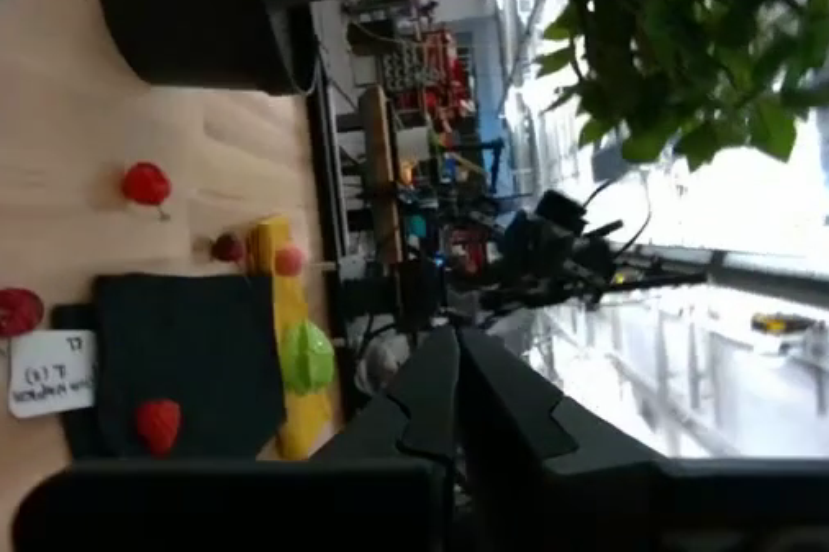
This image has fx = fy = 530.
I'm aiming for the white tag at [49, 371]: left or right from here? left
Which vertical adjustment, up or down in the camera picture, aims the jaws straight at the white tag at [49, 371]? down
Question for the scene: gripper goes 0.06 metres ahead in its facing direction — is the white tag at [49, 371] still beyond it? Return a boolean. true
